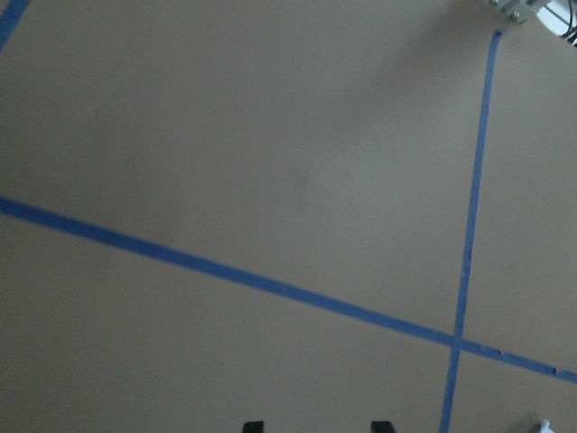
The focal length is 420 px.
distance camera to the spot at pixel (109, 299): 23.6cm
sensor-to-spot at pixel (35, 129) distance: 22.7cm
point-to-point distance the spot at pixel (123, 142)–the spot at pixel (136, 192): 3.0cm
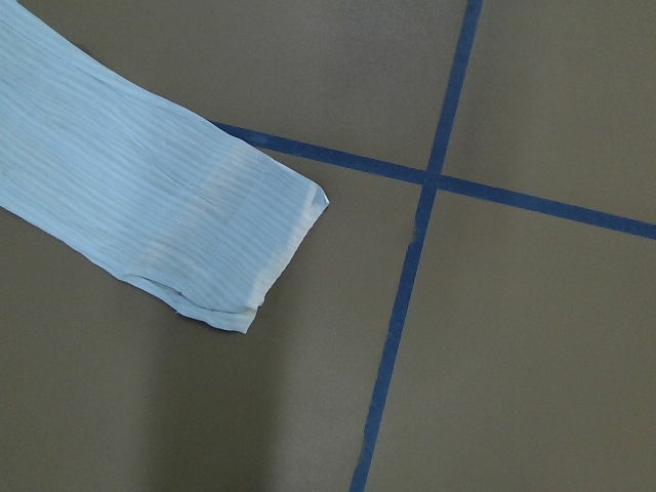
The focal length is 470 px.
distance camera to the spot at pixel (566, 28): 32.5cm
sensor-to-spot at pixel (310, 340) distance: 32.9cm
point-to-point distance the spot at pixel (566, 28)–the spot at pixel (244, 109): 22.8cm
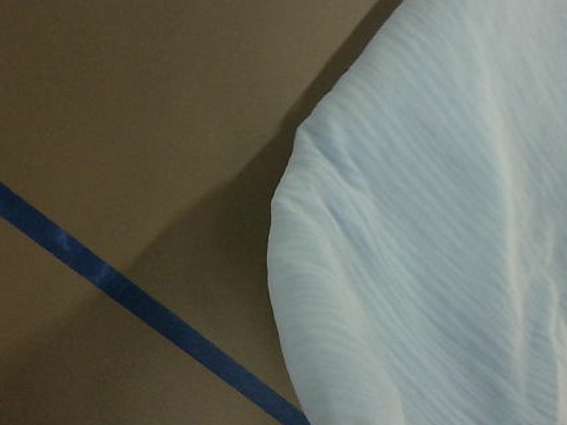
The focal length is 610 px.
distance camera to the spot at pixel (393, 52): 27.5cm
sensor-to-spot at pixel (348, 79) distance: 27.3cm
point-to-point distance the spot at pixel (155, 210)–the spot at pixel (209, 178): 2.6cm
